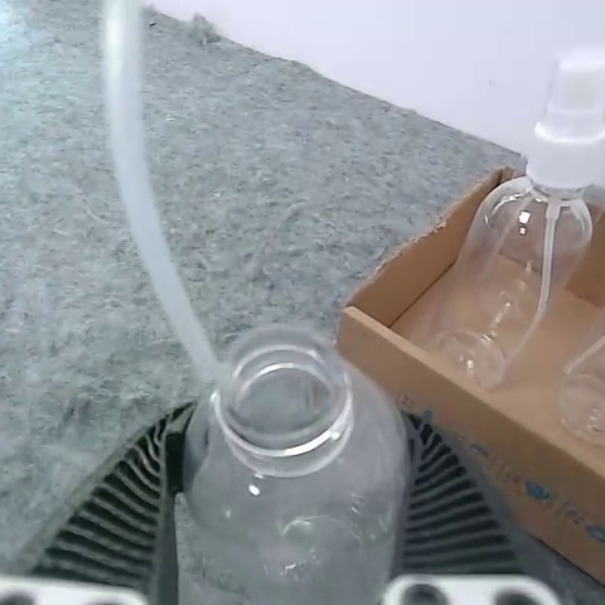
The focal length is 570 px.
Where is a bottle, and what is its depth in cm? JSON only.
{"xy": [527, 240], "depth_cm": 21.4}
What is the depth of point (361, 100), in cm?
47.1
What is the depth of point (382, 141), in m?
0.426
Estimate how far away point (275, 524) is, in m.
0.116
